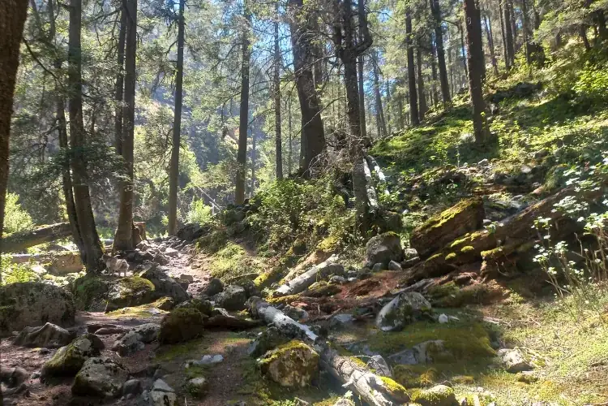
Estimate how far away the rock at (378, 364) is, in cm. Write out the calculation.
Opposite edges: (370, 356), (391, 377)
Real span ~ 27.5 cm
Span in pixels = sqrt((391 - 370)**2 + (377 - 356)**2) = 30 px
Focal length ~ 400 px
Depth = focal length * real span / span in pixels = 400 * 27.5 / 30 = 366.7 cm
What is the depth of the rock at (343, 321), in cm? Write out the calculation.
Opposite edges: (329, 321), (354, 319)
Real span ~ 34.7 cm
Span in pixels = sqrt((354 - 329)**2 + (321 - 319)**2) = 25 px
Depth = focal length * real span / span in pixels = 400 * 34.7 / 25 = 555.2 cm
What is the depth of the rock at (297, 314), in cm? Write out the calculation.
Opposite edges: (285, 306), (307, 320)
Real span ~ 40.3 cm
Span in pixels = sqrt((307 - 285)**2 + (320 - 306)**2) = 26 px
Depth = focal length * real span / span in pixels = 400 * 40.3 / 26 = 620.0 cm
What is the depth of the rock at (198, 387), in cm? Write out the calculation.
Opposite edges: (186, 387), (208, 387)
Real span ~ 20.5 cm
Span in pixels = 208 - 186 = 22 px
Depth = focal length * real span / span in pixels = 400 * 20.5 / 22 = 372.7 cm
